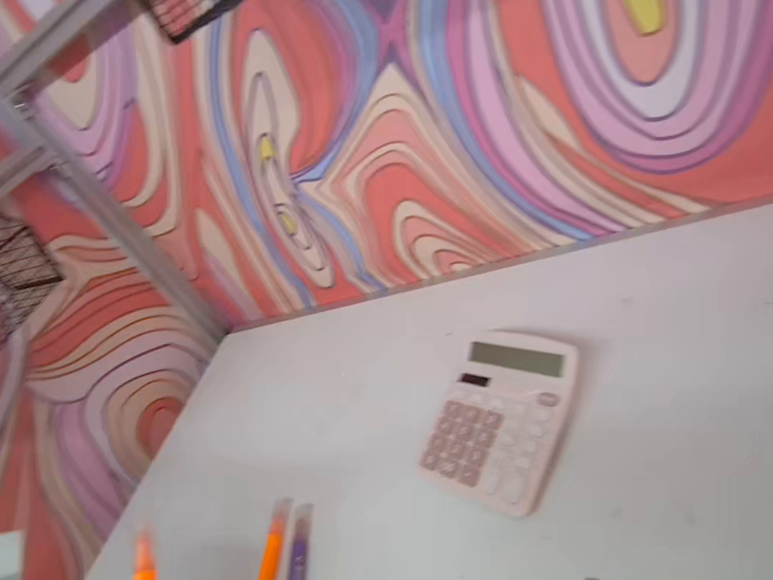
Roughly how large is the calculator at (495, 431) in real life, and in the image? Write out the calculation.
Actual size ≈ 14.7 cm
Edges: (471, 497), (532, 334)
Size in the image = √((532 - 471)² + (497 - 334)²) = 174 px
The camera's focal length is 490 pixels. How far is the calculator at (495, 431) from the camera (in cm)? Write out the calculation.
Depth = focal length × actual size / size in the image = 490 × 14.7 / 174 = 41.4 cm
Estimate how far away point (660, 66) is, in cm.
46.0
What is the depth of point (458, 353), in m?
0.55
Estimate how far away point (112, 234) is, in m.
0.78
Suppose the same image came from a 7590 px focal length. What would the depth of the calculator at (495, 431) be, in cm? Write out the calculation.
Depth = focal length × actual size / size in the image = 7590 × 14.7 / 174 = 641.2 cm
